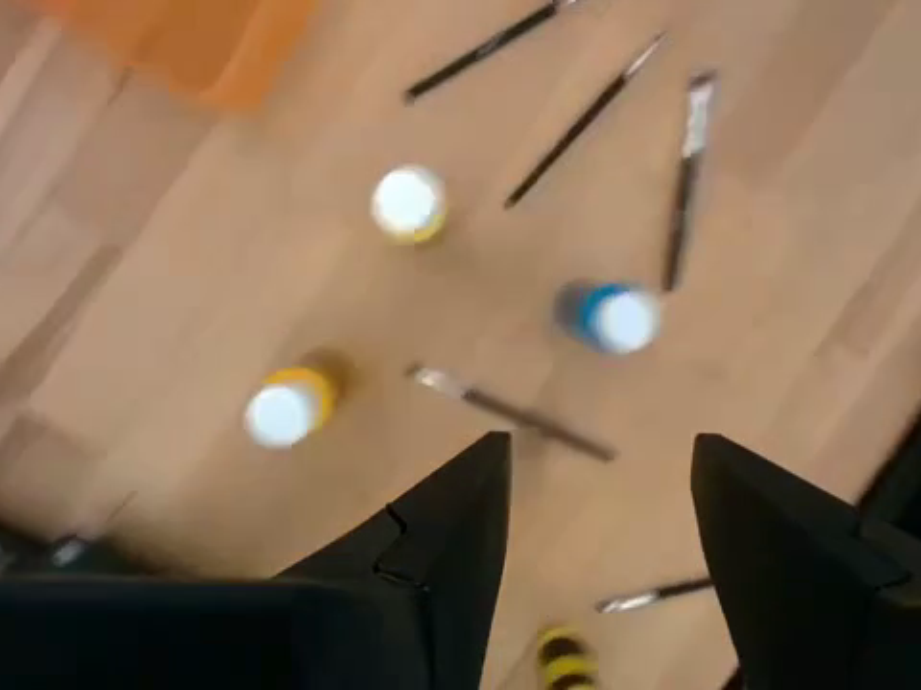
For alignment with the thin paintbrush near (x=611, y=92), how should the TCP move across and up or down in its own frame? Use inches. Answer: 1.1 in to the right; 2.9 in up
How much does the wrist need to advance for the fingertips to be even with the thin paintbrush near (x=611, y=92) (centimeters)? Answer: 30.2 cm
